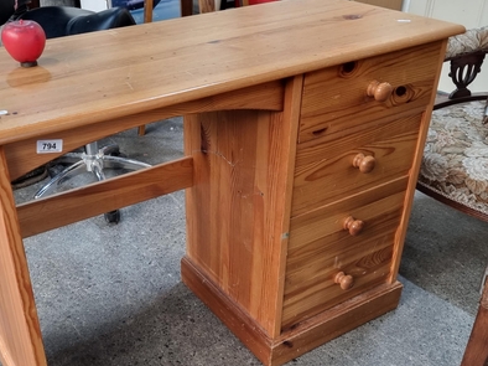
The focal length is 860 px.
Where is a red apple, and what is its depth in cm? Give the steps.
Location: (24, 41)
Opposite edges: (13, 21), (35, 65)
Size in pixels = √((35 − 13)² + (65 − 21)²) = 49 px
Physical size ≈ 9.4 cm
Depth = focal length × physical size ÷ size in pixels = 860 × 9.4 ÷ 49 = 165.0 cm
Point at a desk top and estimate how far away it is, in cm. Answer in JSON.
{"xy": [164, 66], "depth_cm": 165.4}
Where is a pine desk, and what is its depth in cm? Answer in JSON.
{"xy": [242, 164], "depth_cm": 187.9}
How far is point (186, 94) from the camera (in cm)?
155.4
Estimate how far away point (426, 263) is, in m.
2.296
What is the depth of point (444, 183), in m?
1.982
